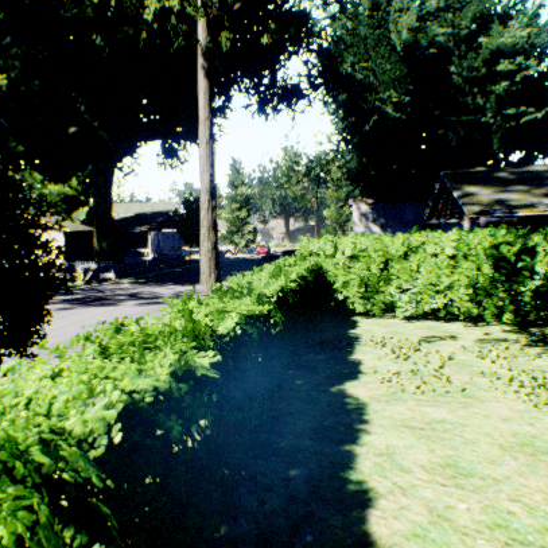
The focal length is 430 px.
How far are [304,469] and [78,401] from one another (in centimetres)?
396

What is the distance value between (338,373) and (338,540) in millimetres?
5411

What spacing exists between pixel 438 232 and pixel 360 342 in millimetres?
5072

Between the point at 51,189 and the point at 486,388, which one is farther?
the point at 51,189

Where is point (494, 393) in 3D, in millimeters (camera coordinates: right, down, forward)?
(4106, 2281, 8183)

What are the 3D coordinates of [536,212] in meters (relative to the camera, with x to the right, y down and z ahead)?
(9.48, -2.15, 16.60)

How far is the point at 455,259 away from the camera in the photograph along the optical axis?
14.2 m

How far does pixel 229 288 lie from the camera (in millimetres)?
6620

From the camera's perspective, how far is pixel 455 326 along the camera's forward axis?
14065mm

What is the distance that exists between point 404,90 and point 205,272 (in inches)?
1163

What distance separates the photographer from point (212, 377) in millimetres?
4614

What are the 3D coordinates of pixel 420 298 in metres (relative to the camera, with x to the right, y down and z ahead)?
(5.28, 0.96, 16.03)

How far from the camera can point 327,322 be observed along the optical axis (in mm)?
15232

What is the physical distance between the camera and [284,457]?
231 inches

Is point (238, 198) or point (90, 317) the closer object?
point (90, 317)

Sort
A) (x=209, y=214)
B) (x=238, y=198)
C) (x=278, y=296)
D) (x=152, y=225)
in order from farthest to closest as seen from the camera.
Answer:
(x=238, y=198)
(x=152, y=225)
(x=209, y=214)
(x=278, y=296)

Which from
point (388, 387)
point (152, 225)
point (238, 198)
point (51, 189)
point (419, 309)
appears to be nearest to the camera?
point (388, 387)

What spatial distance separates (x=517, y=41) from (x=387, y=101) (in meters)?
9.96

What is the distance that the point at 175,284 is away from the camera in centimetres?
2948

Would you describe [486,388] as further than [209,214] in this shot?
No

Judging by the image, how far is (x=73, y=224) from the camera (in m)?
47.7

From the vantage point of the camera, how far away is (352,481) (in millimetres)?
5273

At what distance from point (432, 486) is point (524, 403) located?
3.57 meters
